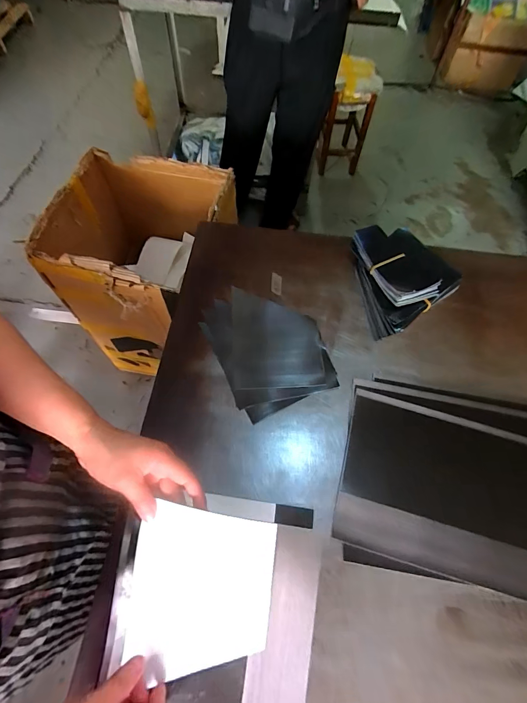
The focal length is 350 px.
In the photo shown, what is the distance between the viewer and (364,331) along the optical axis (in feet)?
1.933

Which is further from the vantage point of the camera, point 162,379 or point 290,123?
point 290,123

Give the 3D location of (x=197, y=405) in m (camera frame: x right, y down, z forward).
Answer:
(-0.097, 0.079, 0.510)

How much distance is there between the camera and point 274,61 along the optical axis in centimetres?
108.7

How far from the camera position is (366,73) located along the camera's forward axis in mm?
1606

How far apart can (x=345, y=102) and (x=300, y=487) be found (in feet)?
6.012

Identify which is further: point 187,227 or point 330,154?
point 330,154

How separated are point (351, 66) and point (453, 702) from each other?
2106 mm

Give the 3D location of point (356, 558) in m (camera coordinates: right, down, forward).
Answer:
(0.114, 0.253, 0.423)

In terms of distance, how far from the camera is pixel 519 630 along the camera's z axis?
1.308 feet

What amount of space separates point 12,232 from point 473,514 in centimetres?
211.6

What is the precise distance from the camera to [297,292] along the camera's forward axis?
0.632 meters

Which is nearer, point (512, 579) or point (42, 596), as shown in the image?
point (42, 596)

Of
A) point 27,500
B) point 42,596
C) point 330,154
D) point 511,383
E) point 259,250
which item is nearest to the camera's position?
point 27,500

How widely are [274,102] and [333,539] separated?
1447 mm

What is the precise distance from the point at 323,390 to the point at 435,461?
0.182m

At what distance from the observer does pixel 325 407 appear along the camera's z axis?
1.706 feet

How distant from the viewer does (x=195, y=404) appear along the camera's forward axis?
1.673ft

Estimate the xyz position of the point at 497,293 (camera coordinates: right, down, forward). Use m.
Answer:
(0.433, -0.107, 0.640)

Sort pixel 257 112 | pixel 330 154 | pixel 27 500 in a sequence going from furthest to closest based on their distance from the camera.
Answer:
pixel 330 154 > pixel 257 112 > pixel 27 500

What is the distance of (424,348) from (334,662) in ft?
1.438

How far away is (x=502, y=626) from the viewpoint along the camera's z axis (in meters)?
0.400

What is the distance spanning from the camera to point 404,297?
0.580 m
